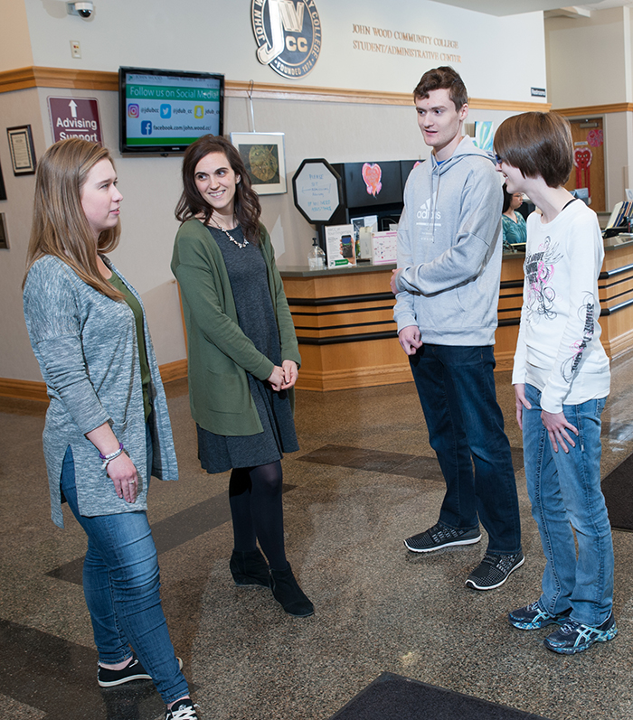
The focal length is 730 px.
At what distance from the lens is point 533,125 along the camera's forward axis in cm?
192

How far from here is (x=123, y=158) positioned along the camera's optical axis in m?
5.98

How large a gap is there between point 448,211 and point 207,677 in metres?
1.64

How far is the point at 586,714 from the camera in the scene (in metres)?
1.81

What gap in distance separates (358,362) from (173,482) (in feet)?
7.12

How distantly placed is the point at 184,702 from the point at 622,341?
521 cm

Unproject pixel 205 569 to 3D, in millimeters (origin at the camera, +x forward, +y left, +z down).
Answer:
(2822, 425, 806)

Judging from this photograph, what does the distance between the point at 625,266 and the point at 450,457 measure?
4.04 m

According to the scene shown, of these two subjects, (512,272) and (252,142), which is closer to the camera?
(512,272)

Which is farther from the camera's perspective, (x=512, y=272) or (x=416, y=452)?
(x=512, y=272)

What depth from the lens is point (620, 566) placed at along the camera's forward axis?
2518 millimetres

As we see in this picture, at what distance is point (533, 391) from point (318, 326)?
3.57 metres

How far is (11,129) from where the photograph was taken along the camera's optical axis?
5668 mm

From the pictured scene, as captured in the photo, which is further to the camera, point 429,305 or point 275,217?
point 275,217

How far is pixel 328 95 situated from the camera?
25.8 ft

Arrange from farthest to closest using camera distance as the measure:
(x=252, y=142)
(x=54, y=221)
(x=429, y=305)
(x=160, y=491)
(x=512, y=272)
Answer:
(x=252, y=142) > (x=512, y=272) > (x=160, y=491) > (x=429, y=305) > (x=54, y=221)

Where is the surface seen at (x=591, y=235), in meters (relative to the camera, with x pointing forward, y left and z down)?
(1.85, -0.69, -0.31)

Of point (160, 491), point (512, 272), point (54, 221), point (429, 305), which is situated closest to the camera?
point (54, 221)

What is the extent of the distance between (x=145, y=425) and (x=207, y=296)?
546 mm

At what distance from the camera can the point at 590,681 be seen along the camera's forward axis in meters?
1.93

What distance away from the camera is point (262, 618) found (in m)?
2.43

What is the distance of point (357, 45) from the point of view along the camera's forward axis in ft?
26.7

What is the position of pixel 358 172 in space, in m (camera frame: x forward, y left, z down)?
(8.10, -0.46, -2.07)
